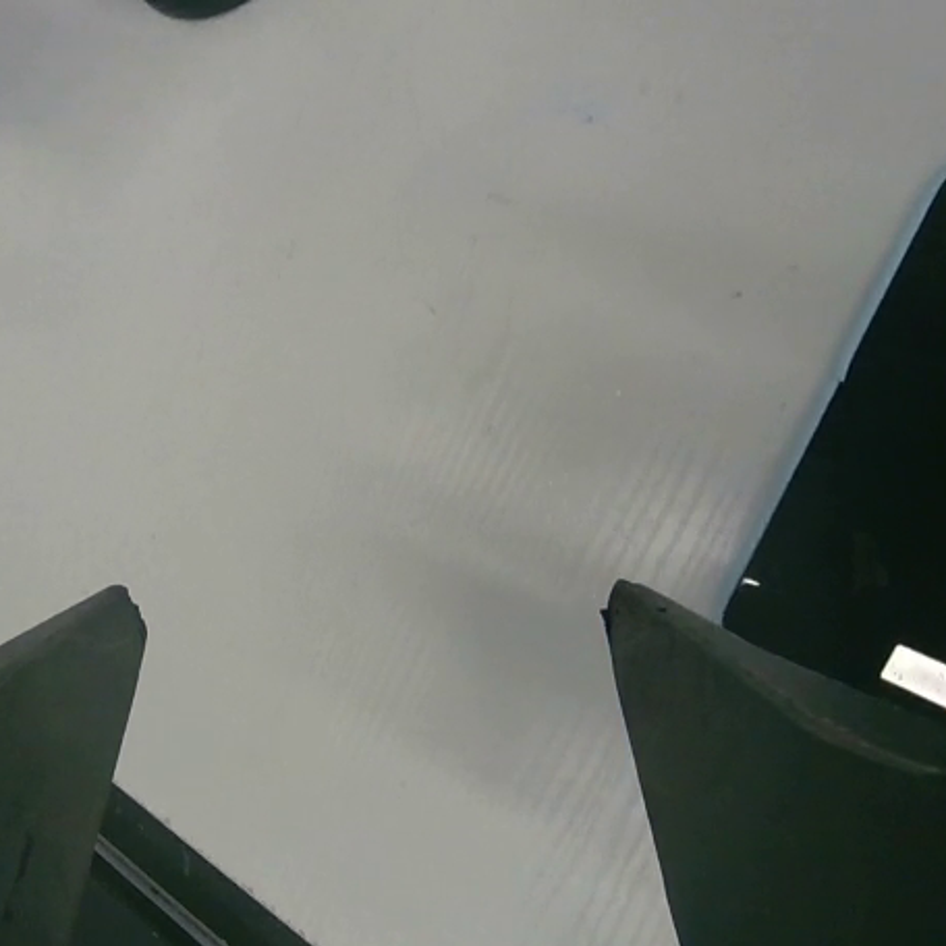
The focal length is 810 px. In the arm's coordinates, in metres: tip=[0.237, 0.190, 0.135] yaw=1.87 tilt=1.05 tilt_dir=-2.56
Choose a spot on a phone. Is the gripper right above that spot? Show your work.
Phone: at (893, 579)
Where the gripper would land: (548, 598)
Error right in the picture: about 0.092 m
Error up in the picture: about 0.004 m
Picture right, in the arm's axes = (cos(yaw), sin(yaw)) = (cos(1.87), sin(1.87)) = (-0.295, 0.956)
Picture up, in the arm's axes = (-sin(yaw), cos(yaw)) = (-0.956, -0.295)
Move = error right * picture right + error up * picture up = 0.092 * (-0.295, 0.956) + 0.004 * (-0.956, -0.295) = (-0.031, 0.087) m
New position = tip + move = (0.237, 0.190) + (-0.031, 0.087) = (0.206, 0.277) m
Distance to move = sqrt((-0.031)^2 + 0.087^2) = 0.092 m
Lined up (within 0.02 m)? 0.092 >= 0.02, so no
